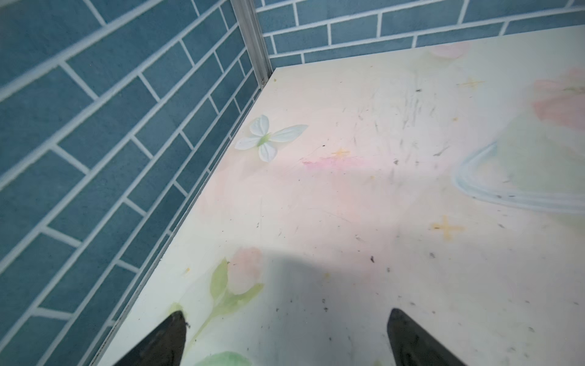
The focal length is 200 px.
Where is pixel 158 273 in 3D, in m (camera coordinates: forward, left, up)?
(0.244, 0.150, -0.081)

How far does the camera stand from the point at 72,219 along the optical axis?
0.736ft

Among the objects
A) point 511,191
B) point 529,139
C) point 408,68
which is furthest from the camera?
point 408,68

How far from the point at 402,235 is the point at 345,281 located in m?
0.068

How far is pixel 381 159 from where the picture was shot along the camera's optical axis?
24.6 cm

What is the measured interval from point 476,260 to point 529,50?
1.044ft

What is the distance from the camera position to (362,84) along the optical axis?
0.342m

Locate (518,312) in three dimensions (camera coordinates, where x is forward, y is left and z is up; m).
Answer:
(0.143, -0.164, -0.072)

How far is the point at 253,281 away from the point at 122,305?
0.665 ft

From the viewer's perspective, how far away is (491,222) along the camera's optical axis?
0.178 m

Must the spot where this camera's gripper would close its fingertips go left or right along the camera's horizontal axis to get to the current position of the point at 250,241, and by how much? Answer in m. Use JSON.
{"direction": "left", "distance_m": 0.038}

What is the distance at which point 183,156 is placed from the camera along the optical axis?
33.9 centimetres

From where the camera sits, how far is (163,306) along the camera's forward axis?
219 millimetres

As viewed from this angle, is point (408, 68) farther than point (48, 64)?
Yes

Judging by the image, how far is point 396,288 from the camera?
0.556ft

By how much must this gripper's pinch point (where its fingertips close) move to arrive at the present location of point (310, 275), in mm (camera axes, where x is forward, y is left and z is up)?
(100, -25, -16)

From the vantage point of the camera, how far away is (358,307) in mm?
169

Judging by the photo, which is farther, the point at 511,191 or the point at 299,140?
the point at 299,140

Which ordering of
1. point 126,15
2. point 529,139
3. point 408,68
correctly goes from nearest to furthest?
1. point 529,139
2. point 126,15
3. point 408,68

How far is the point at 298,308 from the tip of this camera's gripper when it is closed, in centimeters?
9.6

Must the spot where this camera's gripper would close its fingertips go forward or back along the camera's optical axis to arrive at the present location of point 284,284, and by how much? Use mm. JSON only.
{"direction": "forward", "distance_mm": 102}

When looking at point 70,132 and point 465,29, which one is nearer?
point 70,132

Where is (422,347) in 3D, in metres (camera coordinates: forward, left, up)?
(0.069, -0.046, -0.046)

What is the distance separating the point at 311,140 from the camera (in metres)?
0.299

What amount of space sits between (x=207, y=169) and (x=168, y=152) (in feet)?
0.256

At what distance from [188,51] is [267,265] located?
0.339m

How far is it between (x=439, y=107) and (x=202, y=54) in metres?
0.376
